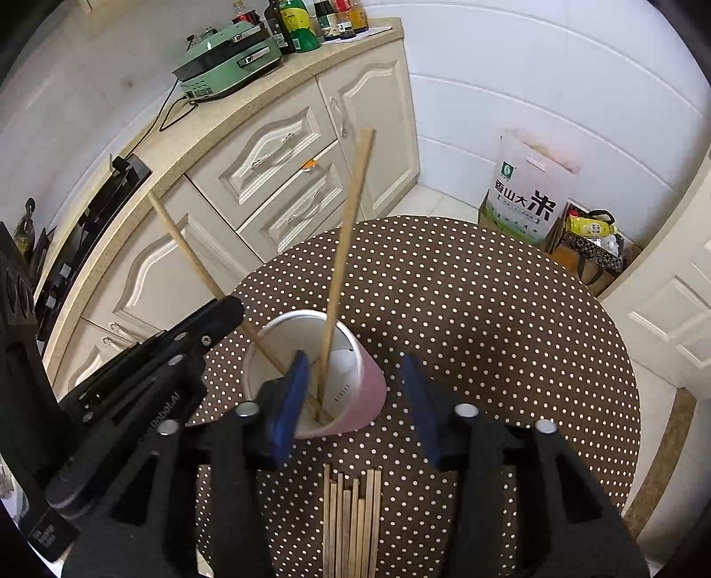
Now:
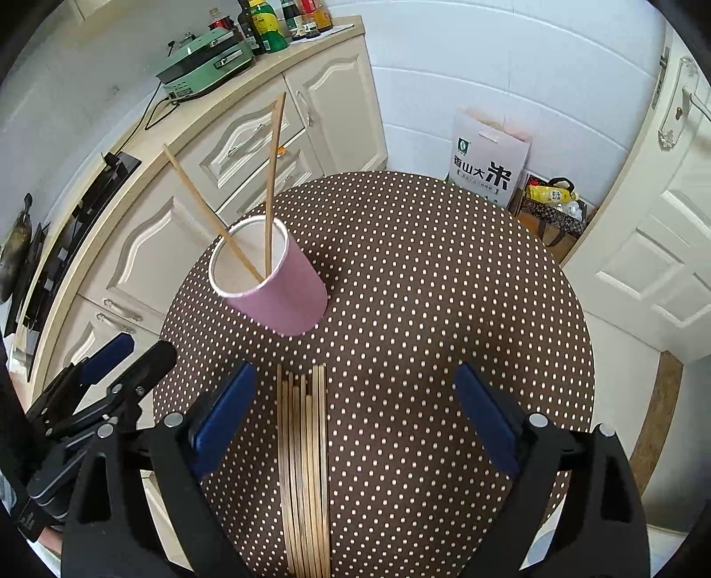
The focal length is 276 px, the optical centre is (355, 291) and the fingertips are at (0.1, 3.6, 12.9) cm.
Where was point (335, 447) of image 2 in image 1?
[387, 546]
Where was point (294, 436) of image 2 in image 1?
[343, 535]
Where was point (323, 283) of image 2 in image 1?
[381, 372]
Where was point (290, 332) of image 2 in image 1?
[340, 428]
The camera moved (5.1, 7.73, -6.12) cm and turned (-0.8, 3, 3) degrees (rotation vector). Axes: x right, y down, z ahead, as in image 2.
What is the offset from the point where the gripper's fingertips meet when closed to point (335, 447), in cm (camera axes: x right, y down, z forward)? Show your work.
Same point in image 1: (387, 546)
Lens distortion: too large to triangulate
Depth ~ 23.4 cm
Right of the camera ~ -1.9 cm
Down from the camera ~ 15.1 cm
Offset = (right, down, depth) - fingertips = (-1.9, 15.1, 23.4) - (0.1, 3.6, 12.9) = (-2.0, 11.5, 10.5) cm
If I closed now, would that point be between the fingertips? no
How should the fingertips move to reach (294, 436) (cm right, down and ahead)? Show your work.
Same point in image 1: (343, 535)
Lens distortion: too large to triangulate
Depth ~ 24.1 cm
Right of the camera ~ -6.0 cm
Down from the camera ~ 14.4 cm
Offset = (right, down, depth) - fingertips = (-6.0, 14.4, 24.1) - (0.1, 3.6, 12.9) = (-6.1, 10.8, 11.2) cm
If I closed now, would that point be between the fingertips? no
